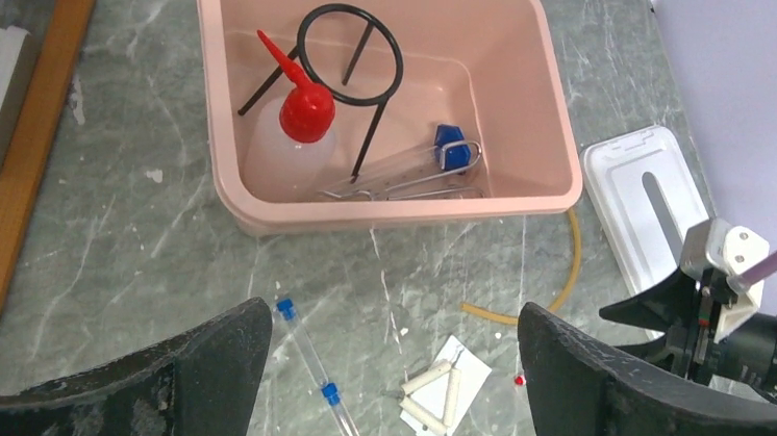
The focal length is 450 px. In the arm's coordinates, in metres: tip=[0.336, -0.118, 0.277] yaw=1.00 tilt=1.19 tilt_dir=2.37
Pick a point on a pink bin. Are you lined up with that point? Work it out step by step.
Pink bin: at (481, 77)
Where the gripper would land, going straight down: (267, 344)
Gap right in the picture ≈ 0.182 m
Gap up in the picture ≈ 0.277 m
Picture right, in the arm's axes = (cos(yaw), sin(yaw)) = (cos(1.00), sin(1.00)) = (0.540, 0.841)
Picture up, in the arm's axes = (-sin(yaw), cos(yaw)) = (-0.841, 0.540)
Move = gap right * picture right + gap up * picture up = 0.182 * (0.540, 0.841) + 0.277 * (-0.841, 0.540) = (-0.135, 0.303) m
New position = tip + move = (0.336, -0.118) + (-0.135, 0.303) = (0.201, 0.185) m
Distance to move = sqrt((-0.135)^2 + 0.303^2) = 0.332 m
Lined up (within 0.02 m)? 0.332 >= 0.02, so no
